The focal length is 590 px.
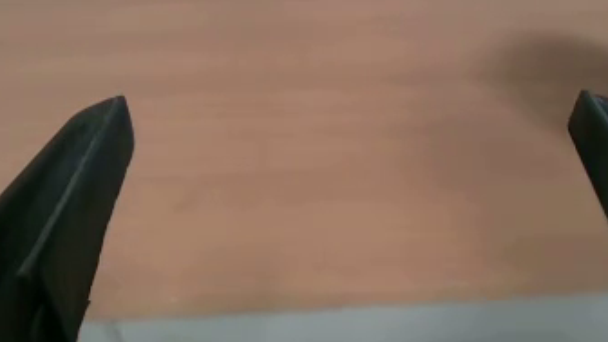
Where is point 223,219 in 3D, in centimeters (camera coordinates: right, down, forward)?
(-5.8, 3.5, 43.0)

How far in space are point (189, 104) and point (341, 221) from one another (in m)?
0.203

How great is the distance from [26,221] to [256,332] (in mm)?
325

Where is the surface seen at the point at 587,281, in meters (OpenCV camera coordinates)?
(0.185, 0.072, 0.385)

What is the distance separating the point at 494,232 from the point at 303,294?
0.474 ft

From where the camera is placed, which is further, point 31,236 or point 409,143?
point 409,143

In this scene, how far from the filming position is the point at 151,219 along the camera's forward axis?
1.414 feet

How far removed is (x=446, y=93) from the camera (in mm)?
555

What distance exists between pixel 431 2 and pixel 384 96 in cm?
22.4

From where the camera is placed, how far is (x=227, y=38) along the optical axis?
643 millimetres

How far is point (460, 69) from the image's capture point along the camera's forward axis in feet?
1.927

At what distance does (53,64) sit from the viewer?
1.988 feet

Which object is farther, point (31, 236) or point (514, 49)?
point (514, 49)

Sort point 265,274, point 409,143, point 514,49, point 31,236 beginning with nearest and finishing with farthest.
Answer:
point 31,236, point 265,274, point 409,143, point 514,49

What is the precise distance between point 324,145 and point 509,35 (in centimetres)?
28.9

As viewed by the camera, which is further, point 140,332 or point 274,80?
point 274,80

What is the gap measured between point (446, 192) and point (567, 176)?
0.101m

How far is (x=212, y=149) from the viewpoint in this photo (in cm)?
49.3

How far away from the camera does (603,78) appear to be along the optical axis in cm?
57.1

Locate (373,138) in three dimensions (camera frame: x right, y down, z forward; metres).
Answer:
(0.059, -0.028, 0.501)

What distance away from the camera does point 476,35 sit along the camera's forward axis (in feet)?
2.119

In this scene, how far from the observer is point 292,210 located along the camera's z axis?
0.437 metres

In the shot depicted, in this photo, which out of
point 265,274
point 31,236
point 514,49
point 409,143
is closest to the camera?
point 31,236
